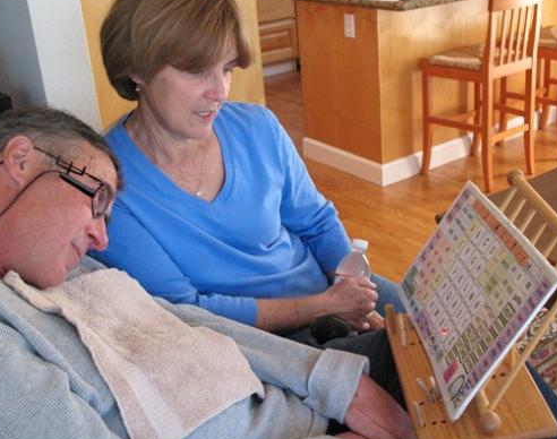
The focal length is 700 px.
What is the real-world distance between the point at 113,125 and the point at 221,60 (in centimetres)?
31

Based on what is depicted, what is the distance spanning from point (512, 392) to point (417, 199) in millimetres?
2418

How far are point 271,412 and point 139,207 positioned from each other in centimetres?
51

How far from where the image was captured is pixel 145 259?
4.51 feet

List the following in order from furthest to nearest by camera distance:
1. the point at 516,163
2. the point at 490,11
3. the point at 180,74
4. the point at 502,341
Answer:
the point at 516,163 → the point at 490,11 → the point at 180,74 → the point at 502,341

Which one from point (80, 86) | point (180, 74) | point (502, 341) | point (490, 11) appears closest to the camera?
point (502, 341)

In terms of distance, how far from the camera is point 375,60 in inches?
132

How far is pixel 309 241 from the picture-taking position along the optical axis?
171 cm

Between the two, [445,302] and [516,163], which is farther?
[516,163]

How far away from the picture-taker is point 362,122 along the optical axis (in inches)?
141

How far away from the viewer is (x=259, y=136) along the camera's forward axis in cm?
158

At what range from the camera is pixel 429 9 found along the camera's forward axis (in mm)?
3486

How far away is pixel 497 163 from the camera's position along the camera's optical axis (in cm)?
376

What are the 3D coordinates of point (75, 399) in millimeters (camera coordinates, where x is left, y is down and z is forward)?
(253, 225, 876)

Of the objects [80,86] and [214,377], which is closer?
[214,377]

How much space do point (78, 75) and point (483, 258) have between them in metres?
1.26

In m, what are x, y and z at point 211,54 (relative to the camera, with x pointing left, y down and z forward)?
(0.13, -0.31, 1.33)

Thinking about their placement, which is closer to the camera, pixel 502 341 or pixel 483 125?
pixel 502 341

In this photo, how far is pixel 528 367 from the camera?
119 centimetres

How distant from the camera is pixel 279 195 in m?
1.58

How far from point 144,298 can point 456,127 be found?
2509 millimetres

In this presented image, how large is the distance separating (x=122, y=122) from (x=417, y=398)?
0.85m

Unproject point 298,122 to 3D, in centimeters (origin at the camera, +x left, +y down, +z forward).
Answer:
(-13, -64, 465)
